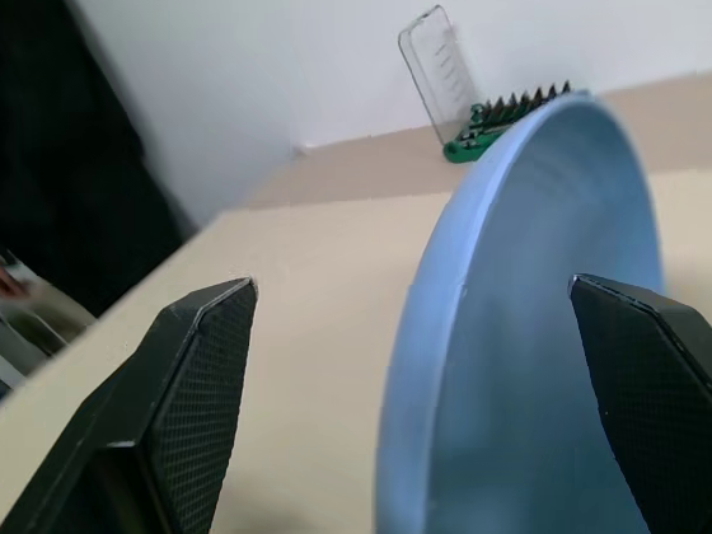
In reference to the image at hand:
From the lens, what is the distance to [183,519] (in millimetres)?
65

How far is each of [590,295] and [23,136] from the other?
96.5cm

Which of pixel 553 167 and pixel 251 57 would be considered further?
pixel 251 57

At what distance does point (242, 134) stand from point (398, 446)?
0.909m

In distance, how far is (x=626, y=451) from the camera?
8.0 cm

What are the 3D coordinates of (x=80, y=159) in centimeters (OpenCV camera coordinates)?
(-49.6, -19.4, 90.2)

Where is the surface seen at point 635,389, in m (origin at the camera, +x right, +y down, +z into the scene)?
(0.044, 0.019, 0.077)

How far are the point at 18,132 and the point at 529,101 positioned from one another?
2.615 feet

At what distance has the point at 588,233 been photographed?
159 mm

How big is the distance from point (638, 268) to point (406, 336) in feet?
0.420

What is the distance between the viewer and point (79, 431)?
59mm

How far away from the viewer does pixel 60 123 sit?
856mm

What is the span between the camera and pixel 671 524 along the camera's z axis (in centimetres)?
6.8

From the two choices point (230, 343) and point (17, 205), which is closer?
point (230, 343)

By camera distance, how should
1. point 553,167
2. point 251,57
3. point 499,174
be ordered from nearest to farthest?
point 499,174
point 553,167
point 251,57

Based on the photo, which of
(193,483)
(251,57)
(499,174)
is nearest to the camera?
(193,483)

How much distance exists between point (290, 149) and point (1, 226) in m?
0.530

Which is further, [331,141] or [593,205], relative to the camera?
[331,141]

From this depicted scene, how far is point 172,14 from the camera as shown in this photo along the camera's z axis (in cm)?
82.4

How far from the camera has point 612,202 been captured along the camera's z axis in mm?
165

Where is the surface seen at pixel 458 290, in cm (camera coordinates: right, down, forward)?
(1.8, 0.4, 9.0)

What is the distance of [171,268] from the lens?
2.361 ft

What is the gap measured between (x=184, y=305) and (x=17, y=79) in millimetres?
948
